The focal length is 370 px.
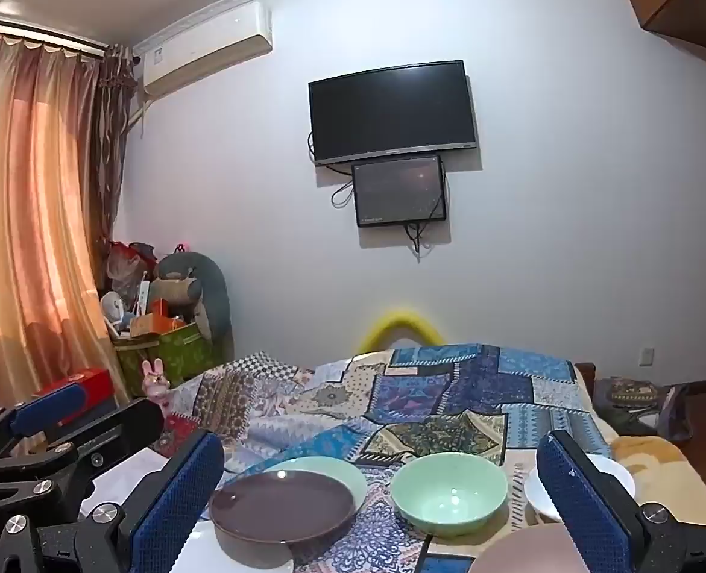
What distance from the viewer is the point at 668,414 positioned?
40.08 inches

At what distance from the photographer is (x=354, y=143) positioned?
1592 mm

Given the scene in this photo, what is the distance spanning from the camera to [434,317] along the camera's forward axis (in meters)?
1.686

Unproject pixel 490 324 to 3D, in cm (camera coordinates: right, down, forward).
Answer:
(63.0, 16.6, 162.6)

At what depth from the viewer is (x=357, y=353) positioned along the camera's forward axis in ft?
5.916

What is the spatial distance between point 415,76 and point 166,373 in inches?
68.88

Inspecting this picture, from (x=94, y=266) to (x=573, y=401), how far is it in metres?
2.262

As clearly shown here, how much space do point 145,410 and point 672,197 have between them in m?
2.070

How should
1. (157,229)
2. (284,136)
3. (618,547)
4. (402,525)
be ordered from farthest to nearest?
(157,229) > (284,136) > (402,525) > (618,547)

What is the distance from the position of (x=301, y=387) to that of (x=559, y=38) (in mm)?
1942

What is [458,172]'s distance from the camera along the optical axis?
5.134 ft

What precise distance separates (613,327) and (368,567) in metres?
1.700

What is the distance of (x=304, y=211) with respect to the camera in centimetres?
177.3

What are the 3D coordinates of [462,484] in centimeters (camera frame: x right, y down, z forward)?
(14.4, 26.0, 42.8)

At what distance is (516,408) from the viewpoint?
2.140ft

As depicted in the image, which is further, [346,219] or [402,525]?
[346,219]

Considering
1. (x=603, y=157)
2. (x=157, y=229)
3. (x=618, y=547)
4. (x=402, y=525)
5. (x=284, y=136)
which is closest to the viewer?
(x=618, y=547)

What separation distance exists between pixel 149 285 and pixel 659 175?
2.639 m

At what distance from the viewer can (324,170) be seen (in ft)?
5.642

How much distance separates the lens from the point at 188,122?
6.153 feet

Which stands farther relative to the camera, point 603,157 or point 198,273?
point 198,273

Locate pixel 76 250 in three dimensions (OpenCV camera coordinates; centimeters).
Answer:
(-143.6, -23.6, 153.9)

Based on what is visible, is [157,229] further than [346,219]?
Yes
